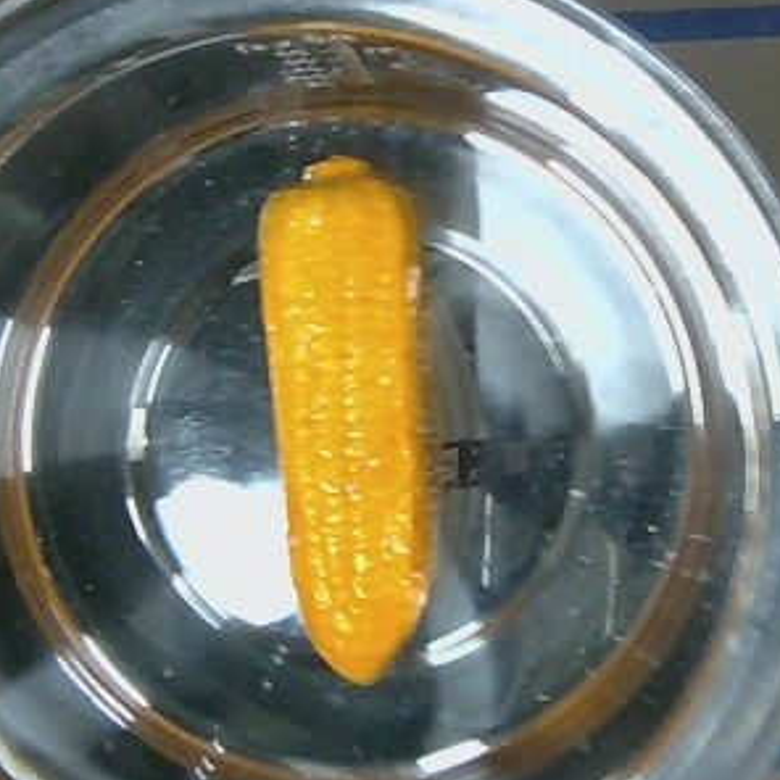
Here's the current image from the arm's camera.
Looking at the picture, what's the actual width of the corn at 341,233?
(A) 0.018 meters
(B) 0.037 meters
B

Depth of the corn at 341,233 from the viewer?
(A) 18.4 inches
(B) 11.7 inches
B

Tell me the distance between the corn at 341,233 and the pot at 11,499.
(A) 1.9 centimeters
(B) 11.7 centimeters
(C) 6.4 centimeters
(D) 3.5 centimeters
B

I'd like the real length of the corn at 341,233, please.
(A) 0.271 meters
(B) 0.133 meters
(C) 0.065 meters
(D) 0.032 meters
B

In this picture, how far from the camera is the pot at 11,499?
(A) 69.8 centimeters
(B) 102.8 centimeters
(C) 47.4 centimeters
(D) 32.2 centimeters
D

